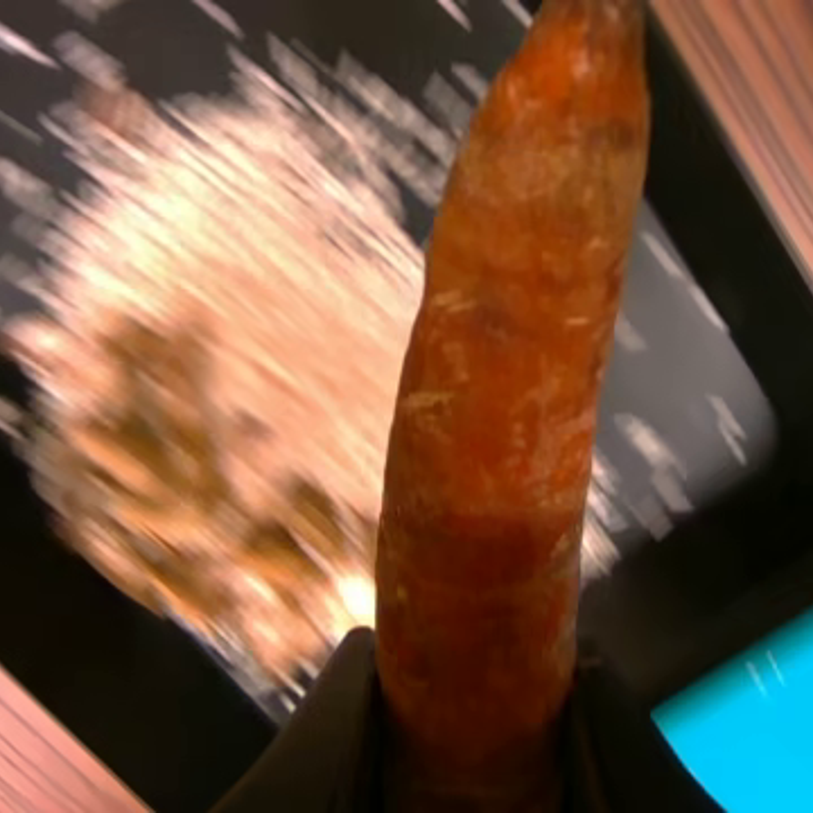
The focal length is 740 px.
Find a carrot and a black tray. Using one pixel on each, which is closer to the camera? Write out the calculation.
Carrot: at (493, 436), depth ≈ 7.0 cm
Black tray: at (116, 669), depth ≈ 19.9 cm
Compare the depths: 7.0 < 19.9
Closer to the camera: carrot
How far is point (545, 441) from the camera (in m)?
0.071
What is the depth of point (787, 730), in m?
0.216
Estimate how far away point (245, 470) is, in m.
0.179
